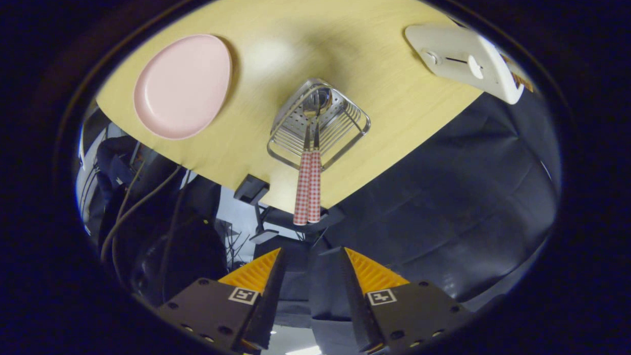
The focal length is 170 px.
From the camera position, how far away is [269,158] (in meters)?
0.29

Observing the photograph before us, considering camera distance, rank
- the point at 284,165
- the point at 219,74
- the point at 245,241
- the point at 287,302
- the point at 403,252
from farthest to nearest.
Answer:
the point at 245,241
the point at 287,302
the point at 403,252
the point at 284,165
the point at 219,74

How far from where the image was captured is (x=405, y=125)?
0.837 ft

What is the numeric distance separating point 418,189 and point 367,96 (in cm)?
58.3

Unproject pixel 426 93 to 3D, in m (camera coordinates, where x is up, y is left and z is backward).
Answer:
(0.168, -0.188, -0.205)

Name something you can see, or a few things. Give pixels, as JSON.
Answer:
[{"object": "fork", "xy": [301, 190]}, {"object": "pink plate", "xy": [184, 85]}, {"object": "wire cutlery holder", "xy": [335, 123]}, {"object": "pale wooden table", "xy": [295, 39]}]

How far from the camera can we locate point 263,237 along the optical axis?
2.554 ft

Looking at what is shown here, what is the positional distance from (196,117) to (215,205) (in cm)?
51.5

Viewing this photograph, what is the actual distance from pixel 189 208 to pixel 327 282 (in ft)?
3.13

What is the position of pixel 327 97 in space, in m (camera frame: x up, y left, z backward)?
(0.129, -0.016, -0.209)

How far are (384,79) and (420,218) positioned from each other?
623 mm

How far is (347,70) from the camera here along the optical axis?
18.7cm

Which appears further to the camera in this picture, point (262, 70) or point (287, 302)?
point (287, 302)

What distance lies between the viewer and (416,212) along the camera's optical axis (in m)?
0.60

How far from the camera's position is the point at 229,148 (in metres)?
0.27

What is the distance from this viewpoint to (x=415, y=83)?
0.19 m

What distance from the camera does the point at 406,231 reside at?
60.8cm

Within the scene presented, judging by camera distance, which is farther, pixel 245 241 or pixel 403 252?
pixel 245 241
